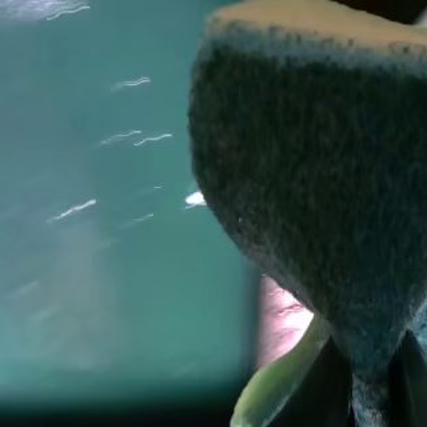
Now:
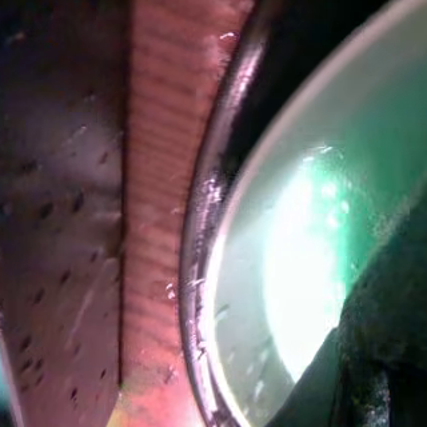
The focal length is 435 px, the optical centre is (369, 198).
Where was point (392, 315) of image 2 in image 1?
moved
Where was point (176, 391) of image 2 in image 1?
[302, 332]
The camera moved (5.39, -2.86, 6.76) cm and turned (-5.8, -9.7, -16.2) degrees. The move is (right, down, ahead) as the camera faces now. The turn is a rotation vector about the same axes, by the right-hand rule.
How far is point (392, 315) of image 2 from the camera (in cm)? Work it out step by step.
In image 1: it moved, so can't triangulate
Depth by eye ≈ 8.0 cm
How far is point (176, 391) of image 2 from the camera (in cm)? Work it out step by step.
In image 1: (302, 332)
Lens distortion: small
Without the rotation = (302, 332) rotated by (5.8, 9.7, 16.2) degrees = (349, 271)
Disparity in x = 349 − 176 = 173 px
Pixels from centre = 349 − 369 = -20 px
Depth = (focal length × move right − pixels from centre × move ahead) ÷ disparity = (435 × 5.39 − (-20) × 6.76) ÷ 173 = (2344.65 − (-135.2)) ÷ 173 = 2479.85 ÷ 173 = 14.3 cm
